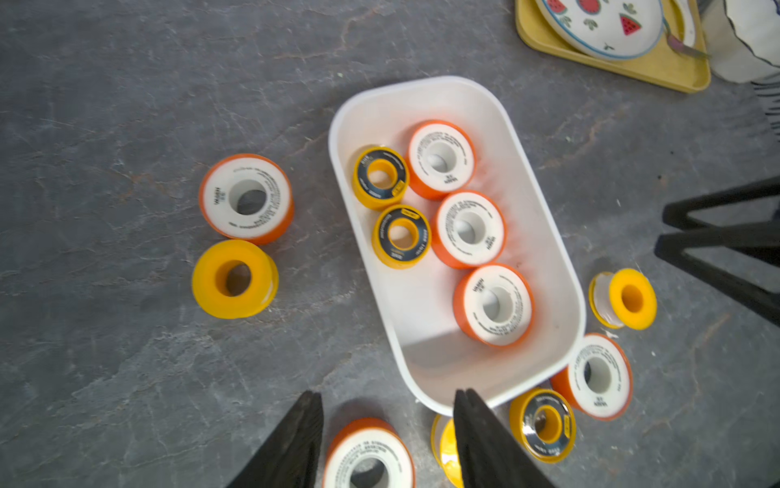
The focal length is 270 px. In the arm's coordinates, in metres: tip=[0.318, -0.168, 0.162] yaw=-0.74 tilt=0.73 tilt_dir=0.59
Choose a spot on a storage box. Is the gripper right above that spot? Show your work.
Storage box: pixel (443, 363)
Going straight down, the gripper lands at: (351, 350)
Offset right in the image ~ 0.084 m
Offset up in the image ~ -0.012 m
Image right, in the arm's axes = (cos(yaw), sin(yaw)) = (cos(-0.74), sin(-0.74)) = (0.738, -0.674)
Image up, in the arm's axes = (-sin(yaw), cos(yaw)) = (0.674, 0.738)
Move = offset right * image right + offset up * image up = 0.084 * (0.738, -0.674) + (-0.012) * (0.674, 0.738) = (0.054, -0.065) m
Target = tip + move = (0.318, -0.168) + (0.054, -0.065) = (0.372, -0.233) m
Distance to move = sqrt(0.054**2 + (-0.065)**2) = 0.085 m
Lined up (within 0.02 m)? 0.085 >= 0.02, so no
